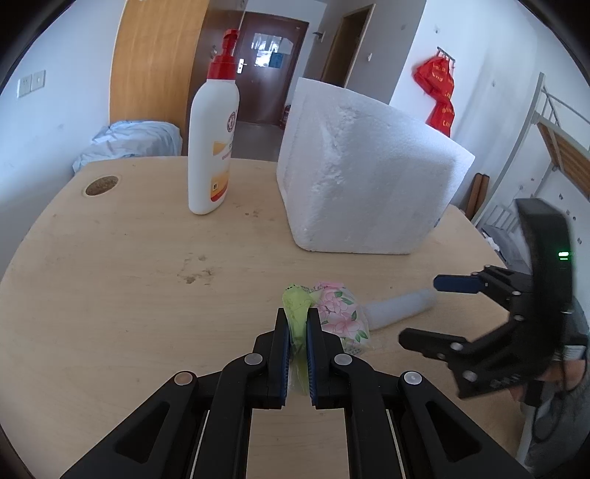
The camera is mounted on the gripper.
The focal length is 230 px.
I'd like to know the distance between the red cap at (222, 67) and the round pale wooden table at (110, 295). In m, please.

0.222

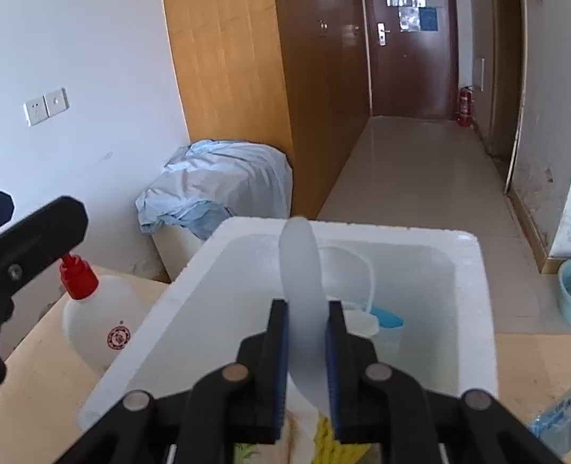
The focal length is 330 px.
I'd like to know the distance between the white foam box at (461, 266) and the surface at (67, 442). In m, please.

0.395

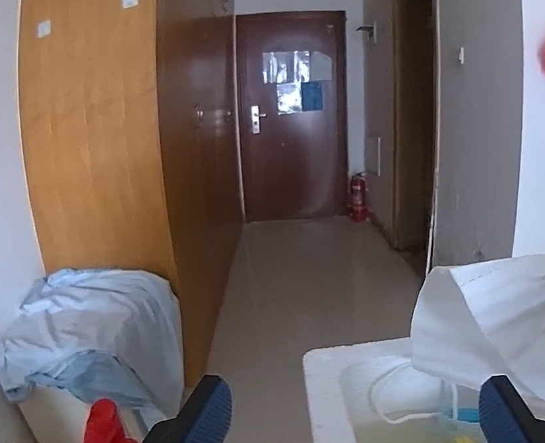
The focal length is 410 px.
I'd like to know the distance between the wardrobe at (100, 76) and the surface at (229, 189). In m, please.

1.893

